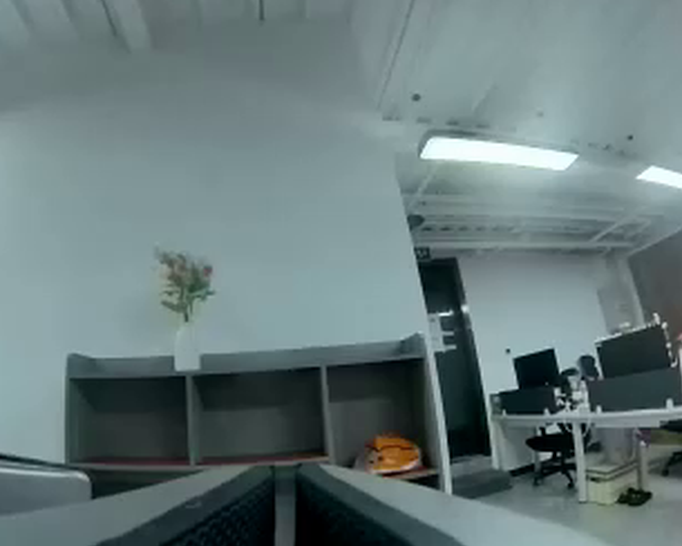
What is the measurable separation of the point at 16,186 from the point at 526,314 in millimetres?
5086

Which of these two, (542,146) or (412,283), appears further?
(542,146)

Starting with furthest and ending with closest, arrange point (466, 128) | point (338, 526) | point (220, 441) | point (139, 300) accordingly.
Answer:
point (466, 128)
point (139, 300)
point (220, 441)
point (338, 526)

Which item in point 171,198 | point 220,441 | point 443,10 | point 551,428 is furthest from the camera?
point 551,428

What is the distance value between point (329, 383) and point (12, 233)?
121.5 cm

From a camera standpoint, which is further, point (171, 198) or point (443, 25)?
point (443, 25)

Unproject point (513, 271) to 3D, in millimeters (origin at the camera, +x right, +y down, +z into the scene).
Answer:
(2368, -40, 4494)

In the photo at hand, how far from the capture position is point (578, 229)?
173.11 inches

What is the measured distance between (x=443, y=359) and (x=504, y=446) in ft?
4.187

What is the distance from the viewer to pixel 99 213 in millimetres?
957

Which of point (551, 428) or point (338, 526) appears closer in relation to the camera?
point (338, 526)

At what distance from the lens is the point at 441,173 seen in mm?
3015

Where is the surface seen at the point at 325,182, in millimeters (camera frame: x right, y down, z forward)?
(-50, -309, 1140)

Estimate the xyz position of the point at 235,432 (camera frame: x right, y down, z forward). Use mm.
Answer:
(-268, 418, 792)

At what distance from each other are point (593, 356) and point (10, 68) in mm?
6580

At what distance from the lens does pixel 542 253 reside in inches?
184.10

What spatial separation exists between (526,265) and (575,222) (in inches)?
35.06

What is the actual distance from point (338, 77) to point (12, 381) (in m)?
1.664

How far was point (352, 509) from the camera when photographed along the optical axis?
0.082 meters

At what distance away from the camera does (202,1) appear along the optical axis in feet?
4.387

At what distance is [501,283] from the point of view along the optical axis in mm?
4404

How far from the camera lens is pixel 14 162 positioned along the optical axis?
0.975 metres

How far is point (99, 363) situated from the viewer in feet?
2.559
